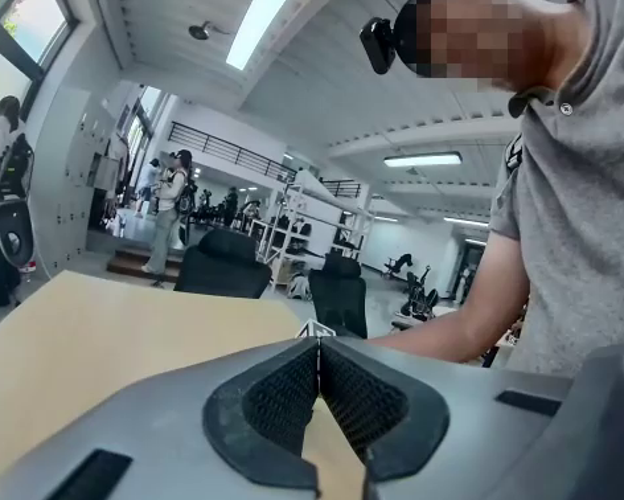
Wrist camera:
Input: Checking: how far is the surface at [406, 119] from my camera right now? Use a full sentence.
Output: Relative to the camera, the surface at [406, 119] sits at a depth of 216.6cm.
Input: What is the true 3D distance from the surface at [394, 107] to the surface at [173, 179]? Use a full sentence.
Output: The distance from the surface at [394, 107] to the surface at [173, 179] is 278.8cm.
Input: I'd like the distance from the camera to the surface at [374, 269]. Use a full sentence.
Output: The distance between the lens and the surface at [374, 269] is 529.9cm.
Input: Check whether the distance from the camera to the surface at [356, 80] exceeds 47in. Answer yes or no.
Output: Yes.
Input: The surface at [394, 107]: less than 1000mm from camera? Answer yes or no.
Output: No.
